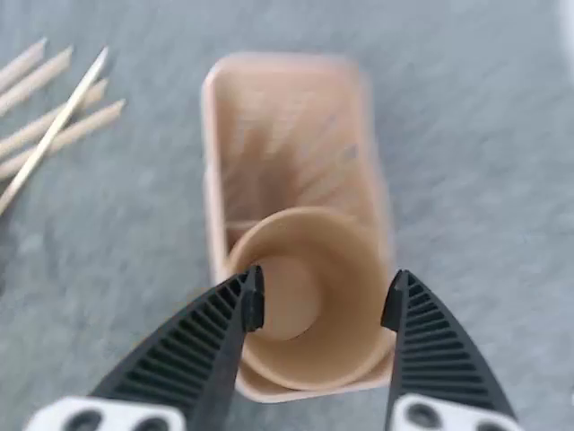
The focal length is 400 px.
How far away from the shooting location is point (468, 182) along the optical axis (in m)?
0.359

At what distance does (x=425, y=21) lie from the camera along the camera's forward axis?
1.246 feet

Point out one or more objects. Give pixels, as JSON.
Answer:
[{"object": "paper cup", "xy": [300, 310]}, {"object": "basket", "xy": [291, 126]}]

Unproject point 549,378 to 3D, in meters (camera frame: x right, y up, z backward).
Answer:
(0.216, -0.138, -0.344)

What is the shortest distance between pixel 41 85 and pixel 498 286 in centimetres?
40.3

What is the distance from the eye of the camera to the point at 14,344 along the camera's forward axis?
0.912ft

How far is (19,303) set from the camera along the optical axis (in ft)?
0.926

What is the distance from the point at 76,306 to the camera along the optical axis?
0.289 meters

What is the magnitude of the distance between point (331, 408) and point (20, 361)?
0.224 meters

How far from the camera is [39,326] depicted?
0.927 ft

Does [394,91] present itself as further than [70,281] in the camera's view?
Yes

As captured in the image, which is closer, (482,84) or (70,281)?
(70,281)

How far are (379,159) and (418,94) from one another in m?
0.074

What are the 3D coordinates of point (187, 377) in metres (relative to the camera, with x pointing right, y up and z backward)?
(-0.023, -0.034, -0.087)

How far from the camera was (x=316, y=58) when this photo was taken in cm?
35.3

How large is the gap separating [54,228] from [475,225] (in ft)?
1.106

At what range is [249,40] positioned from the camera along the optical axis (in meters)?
0.346
